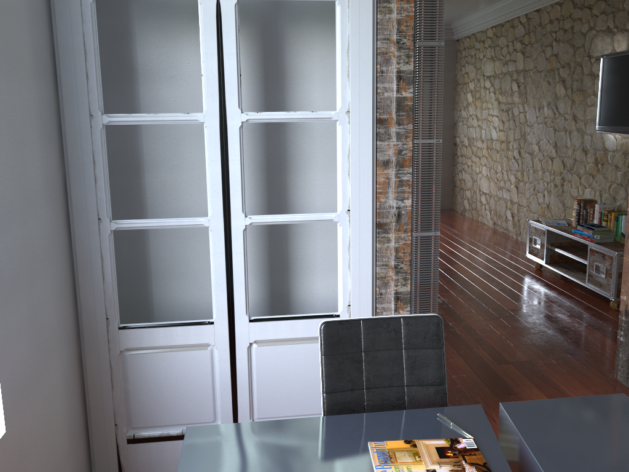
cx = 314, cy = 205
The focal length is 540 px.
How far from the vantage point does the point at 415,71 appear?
2275 millimetres

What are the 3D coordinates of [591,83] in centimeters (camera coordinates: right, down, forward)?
(274, -120, 538)

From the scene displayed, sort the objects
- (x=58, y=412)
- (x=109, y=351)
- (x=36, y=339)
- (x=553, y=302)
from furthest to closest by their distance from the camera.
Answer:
(x=553, y=302)
(x=109, y=351)
(x=58, y=412)
(x=36, y=339)

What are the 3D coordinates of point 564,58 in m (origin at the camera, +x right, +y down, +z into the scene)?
(2.68, -1.58, 5.84)

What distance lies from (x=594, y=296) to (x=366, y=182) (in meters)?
3.44

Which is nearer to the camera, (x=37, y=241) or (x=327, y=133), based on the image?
(x=37, y=241)

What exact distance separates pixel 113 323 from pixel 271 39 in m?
1.44

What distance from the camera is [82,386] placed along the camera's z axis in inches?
91.6

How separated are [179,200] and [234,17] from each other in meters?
0.91

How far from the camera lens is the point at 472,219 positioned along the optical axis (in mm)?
8319

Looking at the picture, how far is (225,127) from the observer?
7.28 ft

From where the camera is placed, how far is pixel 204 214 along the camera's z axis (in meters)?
2.62

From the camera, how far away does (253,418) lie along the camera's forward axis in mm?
2457

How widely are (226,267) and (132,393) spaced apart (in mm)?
700

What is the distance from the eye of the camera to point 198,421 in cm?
242

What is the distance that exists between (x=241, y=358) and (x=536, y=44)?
5565mm

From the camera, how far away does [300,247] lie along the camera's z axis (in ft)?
8.87

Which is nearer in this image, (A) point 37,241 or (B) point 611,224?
(A) point 37,241

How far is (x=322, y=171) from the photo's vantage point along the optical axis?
2655 millimetres

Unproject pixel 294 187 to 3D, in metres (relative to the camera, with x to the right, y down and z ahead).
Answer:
(-0.10, -0.09, 2.65)

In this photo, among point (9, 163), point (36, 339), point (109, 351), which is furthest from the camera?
point (109, 351)

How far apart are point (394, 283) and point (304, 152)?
76 centimetres

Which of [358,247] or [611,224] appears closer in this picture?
[358,247]
